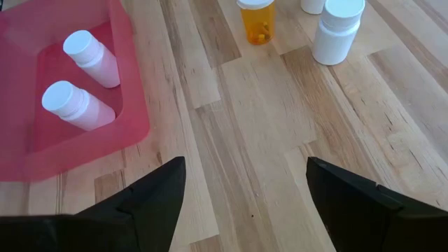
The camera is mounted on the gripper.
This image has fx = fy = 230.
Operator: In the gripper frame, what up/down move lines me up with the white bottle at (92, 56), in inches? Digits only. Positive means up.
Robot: 1.6
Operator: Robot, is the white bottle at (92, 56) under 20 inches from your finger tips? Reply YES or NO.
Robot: YES
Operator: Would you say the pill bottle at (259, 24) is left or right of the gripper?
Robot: right
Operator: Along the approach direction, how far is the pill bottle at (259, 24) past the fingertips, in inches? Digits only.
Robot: 7.8
